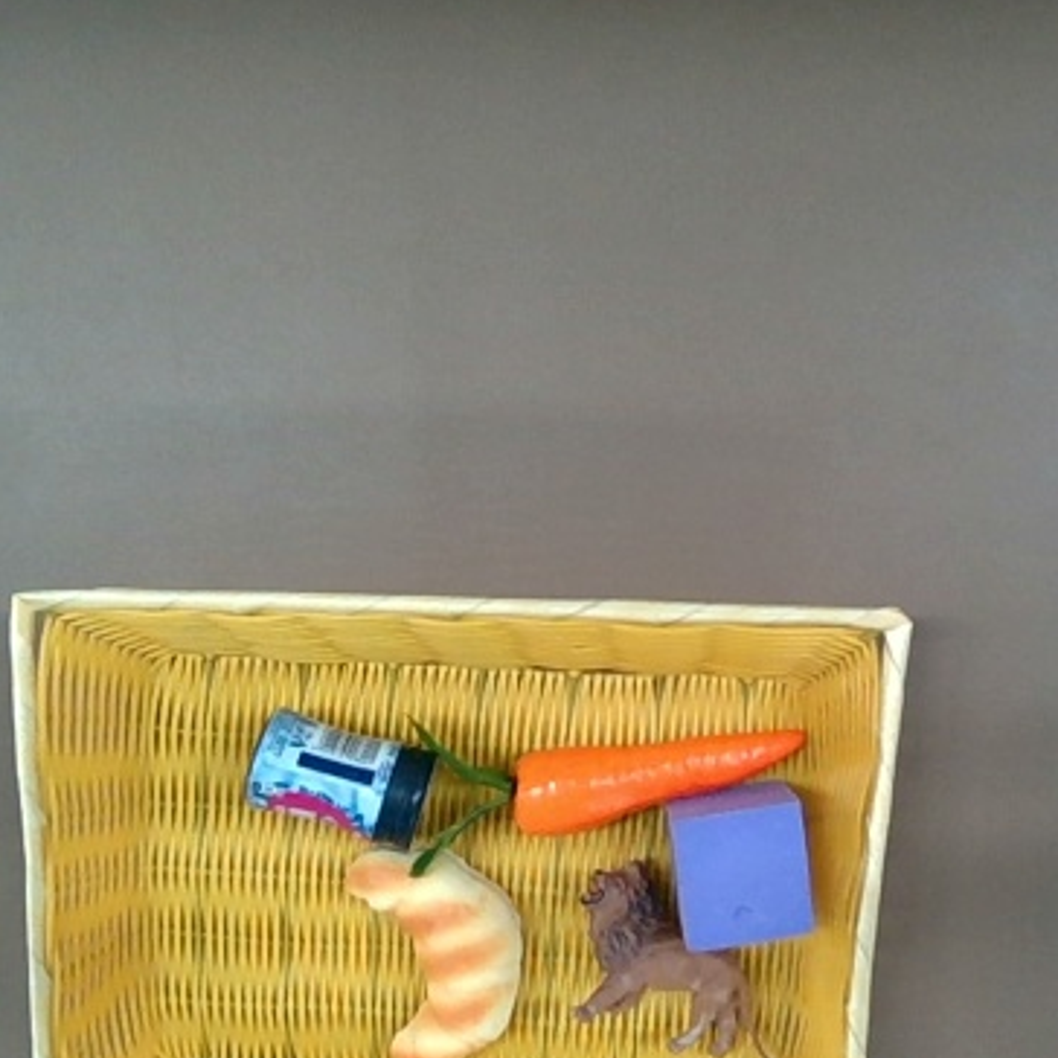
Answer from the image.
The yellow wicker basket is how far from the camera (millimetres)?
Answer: 569 millimeters
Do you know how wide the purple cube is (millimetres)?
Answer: 59 millimeters
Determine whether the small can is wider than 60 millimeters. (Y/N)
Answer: N
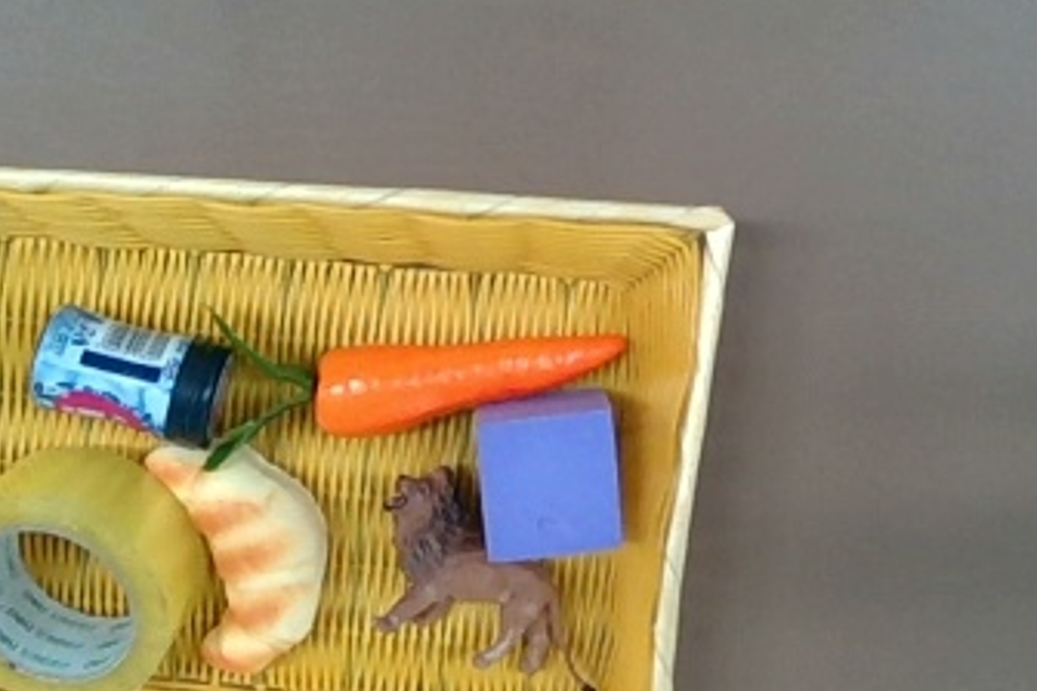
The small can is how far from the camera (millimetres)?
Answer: 518 millimeters
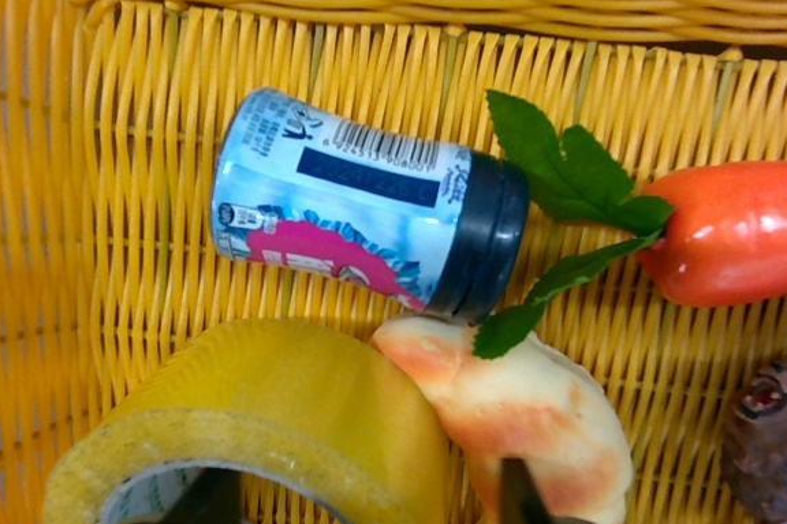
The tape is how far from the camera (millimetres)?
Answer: 133 millimeters
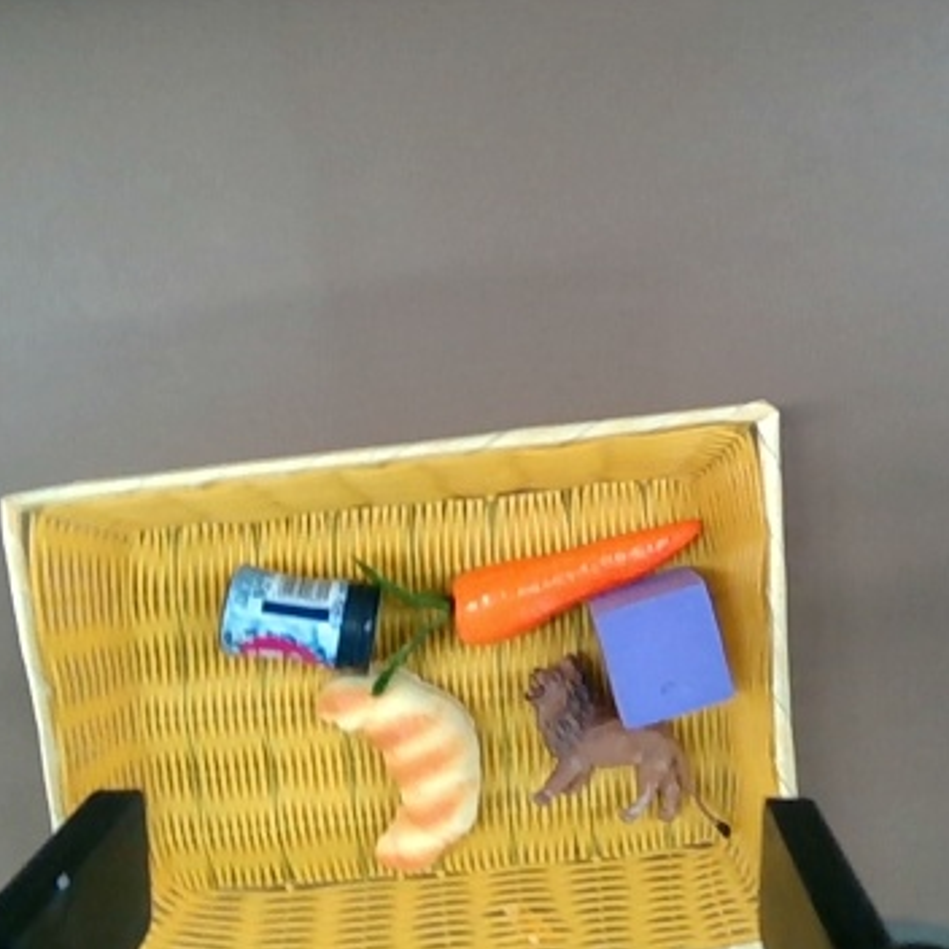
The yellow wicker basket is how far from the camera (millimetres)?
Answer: 588 millimeters
